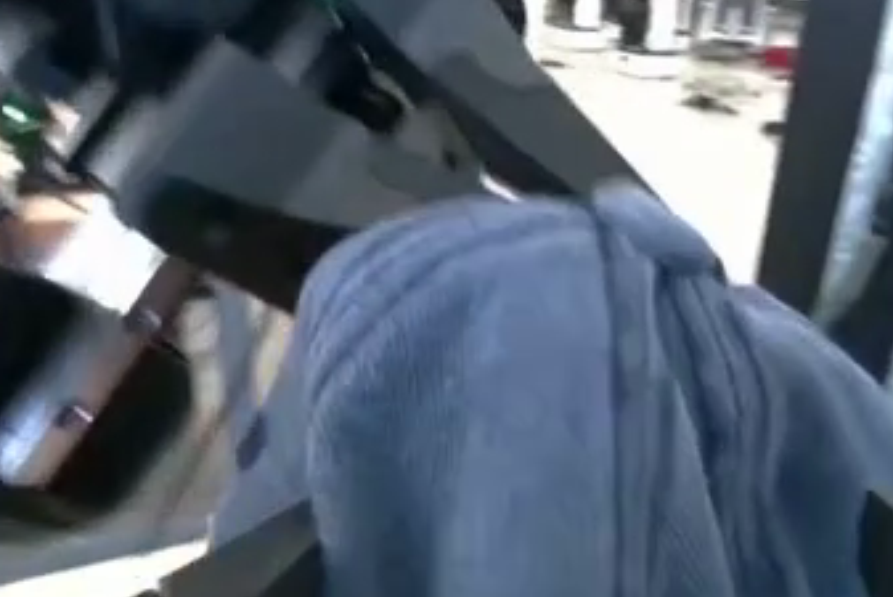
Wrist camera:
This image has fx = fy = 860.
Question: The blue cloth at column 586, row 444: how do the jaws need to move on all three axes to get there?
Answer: Left by 0.007 metres, then up by 0.017 metres, then back by 0.011 metres

